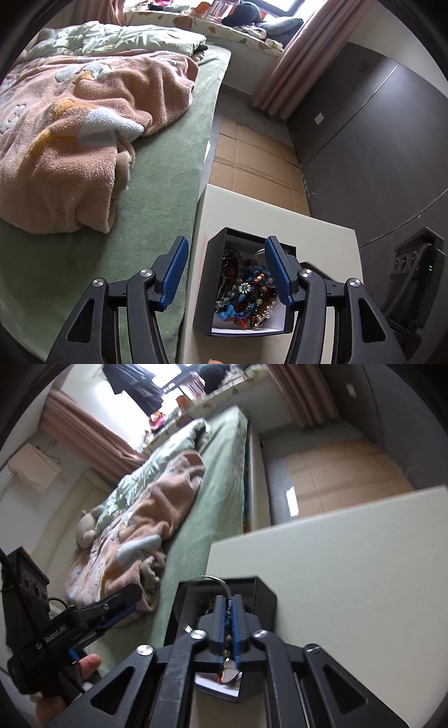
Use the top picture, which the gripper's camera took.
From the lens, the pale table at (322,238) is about 13 in away.
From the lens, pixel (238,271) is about 8 in away.
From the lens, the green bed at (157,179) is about 9 in away.
